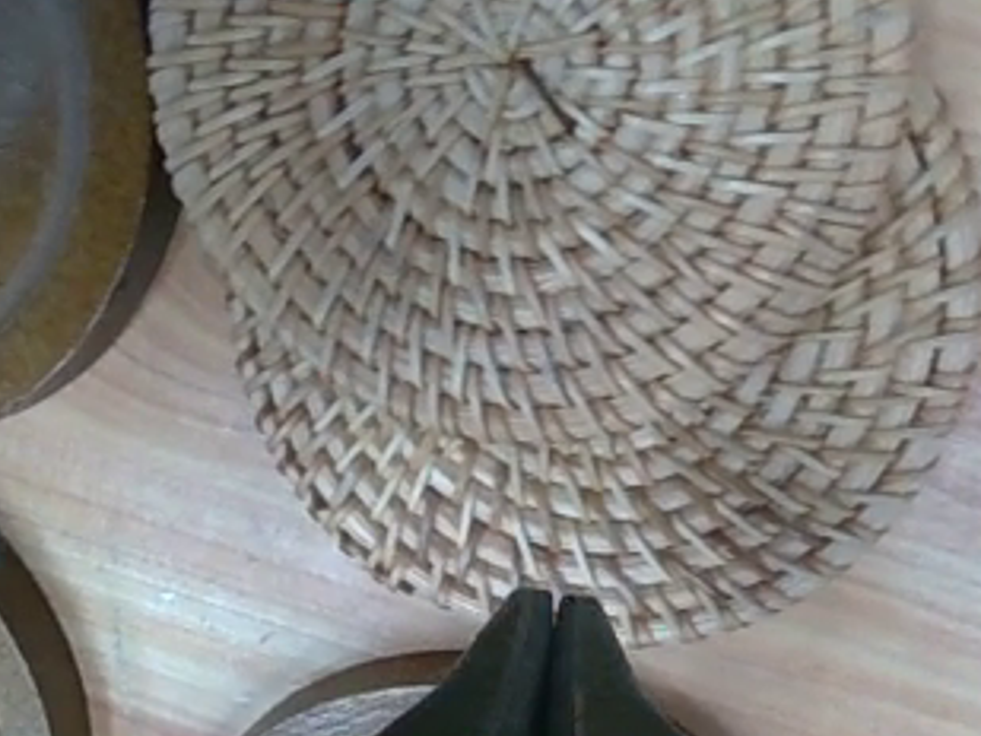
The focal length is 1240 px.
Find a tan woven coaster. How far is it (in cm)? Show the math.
Position in the image: (534, 20)
Edge pixels: (211, 253), (910, 65)
Span in the image = √((910 − 211)² + (253 − 65)²) = 724 px
Real span ≈ 9.8 cm
Distance from the camera = focal length × real span / span in the image = 1240 × 9.8 / 724 = 16.8 cm
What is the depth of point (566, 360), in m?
0.171
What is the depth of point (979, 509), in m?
0.175
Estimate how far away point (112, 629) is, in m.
0.204
